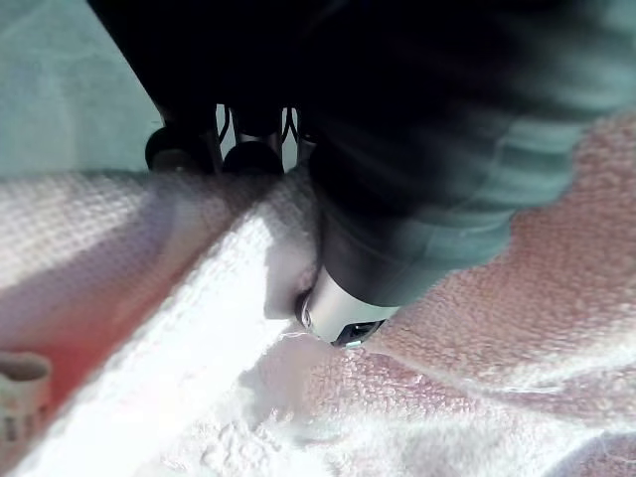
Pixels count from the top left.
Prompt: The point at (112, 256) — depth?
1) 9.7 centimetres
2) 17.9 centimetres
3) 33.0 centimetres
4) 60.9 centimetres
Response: 1)

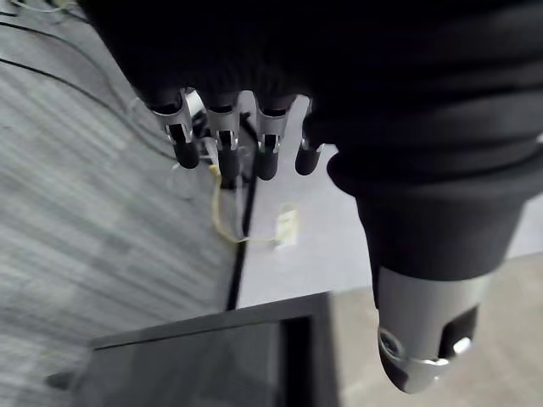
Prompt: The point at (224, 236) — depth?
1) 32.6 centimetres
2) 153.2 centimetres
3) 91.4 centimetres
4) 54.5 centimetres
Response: 3)

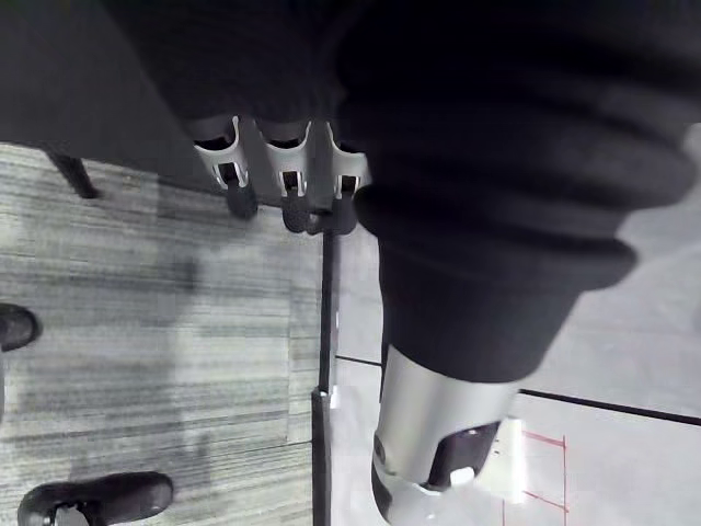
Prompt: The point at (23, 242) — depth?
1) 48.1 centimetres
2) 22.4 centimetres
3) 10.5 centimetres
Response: 1)

